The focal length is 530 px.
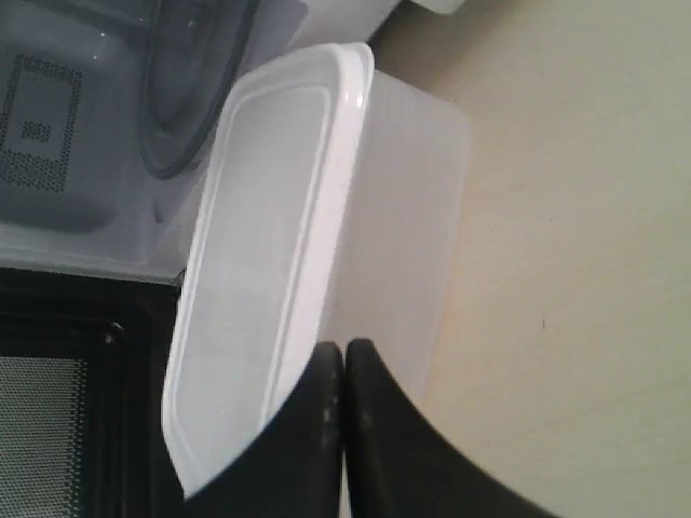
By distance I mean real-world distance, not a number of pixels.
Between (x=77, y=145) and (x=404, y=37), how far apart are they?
1.067 ft

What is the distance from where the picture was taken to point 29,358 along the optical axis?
37.4 centimetres

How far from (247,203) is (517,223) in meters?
0.108

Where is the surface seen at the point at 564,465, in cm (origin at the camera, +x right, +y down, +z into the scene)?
(6.1, 6.4, 14.9)

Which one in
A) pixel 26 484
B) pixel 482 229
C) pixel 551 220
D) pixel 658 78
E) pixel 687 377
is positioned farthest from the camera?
pixel 26 484

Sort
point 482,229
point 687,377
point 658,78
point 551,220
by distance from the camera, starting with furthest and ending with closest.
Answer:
point 482,229 → point 551,220 → point 658,78 → point 687,377

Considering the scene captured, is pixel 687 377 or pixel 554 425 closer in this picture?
pixel 687 377

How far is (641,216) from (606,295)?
23mm

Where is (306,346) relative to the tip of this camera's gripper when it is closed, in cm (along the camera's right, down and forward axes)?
(-1.2, 0.4, 5.1)

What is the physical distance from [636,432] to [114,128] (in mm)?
471

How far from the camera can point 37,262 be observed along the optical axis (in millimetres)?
397

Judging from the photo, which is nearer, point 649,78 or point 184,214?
point 649,78

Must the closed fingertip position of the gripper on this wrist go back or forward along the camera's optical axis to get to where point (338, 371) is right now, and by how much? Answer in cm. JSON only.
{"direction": "back", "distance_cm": 2.0}

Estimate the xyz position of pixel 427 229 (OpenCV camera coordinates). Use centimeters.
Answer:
(3.3, -0.3, 21.2)

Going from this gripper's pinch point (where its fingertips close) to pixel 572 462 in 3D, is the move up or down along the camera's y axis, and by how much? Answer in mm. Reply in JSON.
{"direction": "down", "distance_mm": 30}

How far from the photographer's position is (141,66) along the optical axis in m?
0.511

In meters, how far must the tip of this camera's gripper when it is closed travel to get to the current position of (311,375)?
0.023

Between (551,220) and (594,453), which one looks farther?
(551,220)

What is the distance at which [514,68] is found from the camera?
0.637 feet

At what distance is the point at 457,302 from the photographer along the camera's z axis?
0.644 feet

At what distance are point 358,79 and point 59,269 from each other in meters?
0.322

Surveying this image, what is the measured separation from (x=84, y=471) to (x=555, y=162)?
345mm

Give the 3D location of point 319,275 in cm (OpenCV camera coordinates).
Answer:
(-0.8, 1.3, 17.1)

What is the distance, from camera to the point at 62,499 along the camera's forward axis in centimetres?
33.4

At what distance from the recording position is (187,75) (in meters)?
0.388

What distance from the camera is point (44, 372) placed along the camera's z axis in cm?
37.4

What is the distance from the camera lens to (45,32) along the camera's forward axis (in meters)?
0.488
